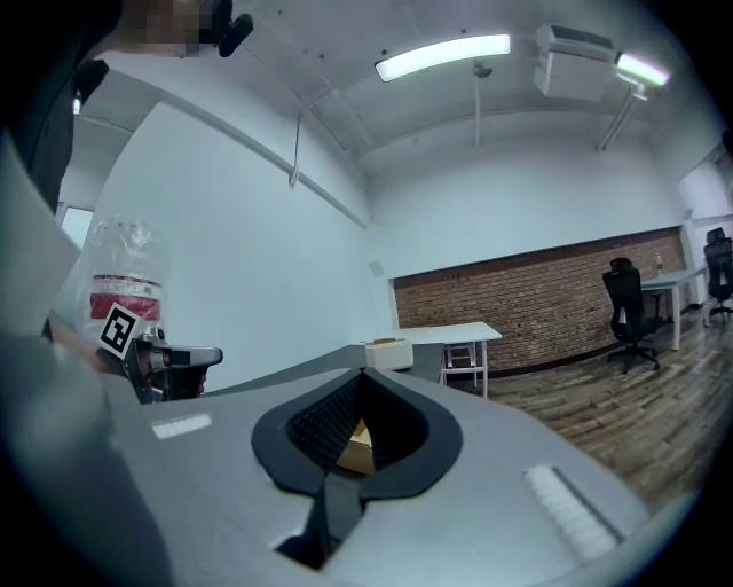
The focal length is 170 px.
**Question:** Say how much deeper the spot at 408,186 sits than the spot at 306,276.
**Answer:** 1.01 meters.

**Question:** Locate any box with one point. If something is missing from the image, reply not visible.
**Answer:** 357,448

